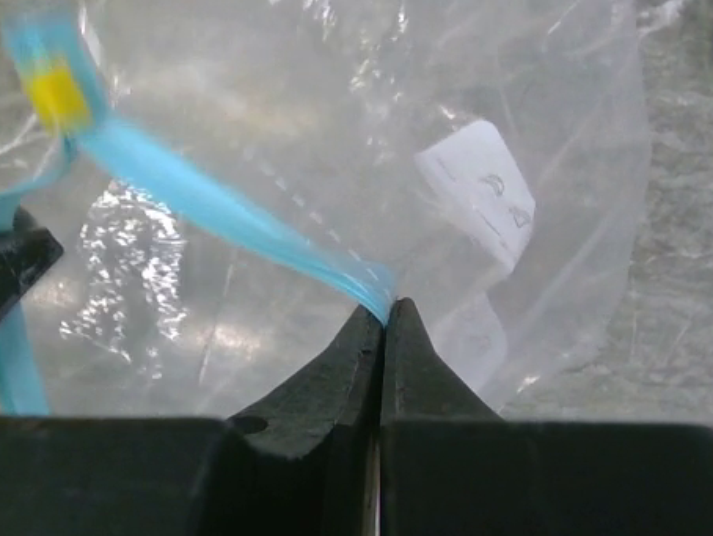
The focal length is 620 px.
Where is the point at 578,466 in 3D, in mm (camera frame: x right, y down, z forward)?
(12, 10, 32)

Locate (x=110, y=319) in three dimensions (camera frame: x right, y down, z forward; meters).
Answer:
(-0.158, 0.033, 0.415)

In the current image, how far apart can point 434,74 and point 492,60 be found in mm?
39

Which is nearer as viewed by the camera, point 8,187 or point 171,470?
point 171,470

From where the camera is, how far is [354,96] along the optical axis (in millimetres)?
395

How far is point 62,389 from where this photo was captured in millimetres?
421

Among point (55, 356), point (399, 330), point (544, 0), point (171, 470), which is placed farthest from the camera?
point (55, 356)

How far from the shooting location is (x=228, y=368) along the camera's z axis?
1.367 ft

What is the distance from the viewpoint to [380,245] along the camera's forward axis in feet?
1.328

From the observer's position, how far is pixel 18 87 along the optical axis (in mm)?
401

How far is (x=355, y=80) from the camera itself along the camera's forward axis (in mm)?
394

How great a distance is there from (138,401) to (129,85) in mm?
204

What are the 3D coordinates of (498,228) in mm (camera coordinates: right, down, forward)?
(94, -26, 401)

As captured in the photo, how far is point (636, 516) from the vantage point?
3.0cm

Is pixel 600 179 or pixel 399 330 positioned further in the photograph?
pixel 600 179

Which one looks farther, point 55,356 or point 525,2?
point 55,356

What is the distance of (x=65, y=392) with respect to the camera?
0.422 meters

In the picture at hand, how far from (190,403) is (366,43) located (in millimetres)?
261

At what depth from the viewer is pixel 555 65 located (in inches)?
15.30

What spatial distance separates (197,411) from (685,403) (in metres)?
0.330

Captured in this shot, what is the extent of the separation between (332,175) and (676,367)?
26.7 centimetres

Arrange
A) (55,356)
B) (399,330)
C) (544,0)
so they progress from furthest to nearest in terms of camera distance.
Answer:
(55,356)
(544,0)
(399,330)

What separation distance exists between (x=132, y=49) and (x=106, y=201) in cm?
9.8
